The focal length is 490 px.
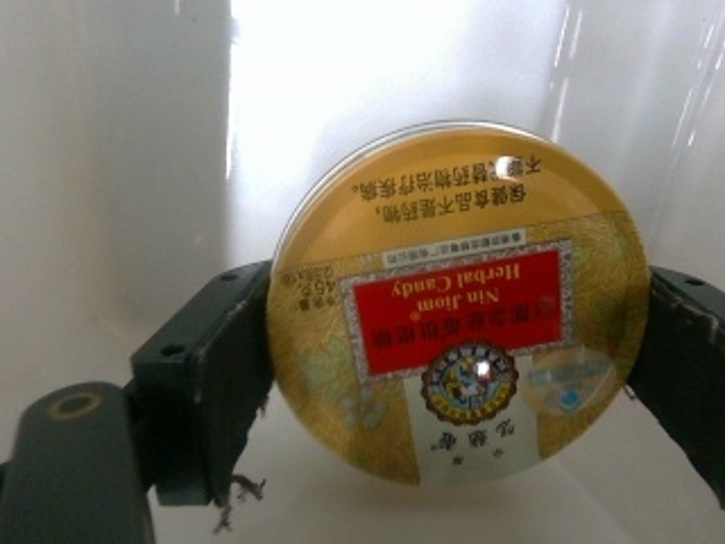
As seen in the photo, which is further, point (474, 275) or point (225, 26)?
point (225, 26)

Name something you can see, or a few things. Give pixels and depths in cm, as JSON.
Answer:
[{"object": "round candy tin", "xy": [463, 300], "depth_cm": 8.1}]

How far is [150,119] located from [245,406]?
82 mm

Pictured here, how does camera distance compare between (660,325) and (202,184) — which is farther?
(202,184)

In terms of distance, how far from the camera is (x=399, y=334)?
3.27 inches

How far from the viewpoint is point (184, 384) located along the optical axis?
0.068 metres

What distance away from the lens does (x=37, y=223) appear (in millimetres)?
139

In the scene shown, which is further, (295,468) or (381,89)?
(295,468)

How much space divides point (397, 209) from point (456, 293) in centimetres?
1.7

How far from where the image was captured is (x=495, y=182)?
0.075 meters

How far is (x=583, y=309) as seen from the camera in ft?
0.269

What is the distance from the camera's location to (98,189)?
136 mm

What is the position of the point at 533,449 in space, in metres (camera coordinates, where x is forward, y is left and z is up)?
(0.090, -0.032, -0.033)

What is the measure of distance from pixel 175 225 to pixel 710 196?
0.490 feet

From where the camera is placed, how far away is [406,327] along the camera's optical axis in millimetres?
83

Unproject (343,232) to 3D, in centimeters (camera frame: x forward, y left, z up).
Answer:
(7.8, 0.3, 0.6)

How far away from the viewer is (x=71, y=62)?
0.405 ft

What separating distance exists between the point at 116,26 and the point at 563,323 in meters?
0.120
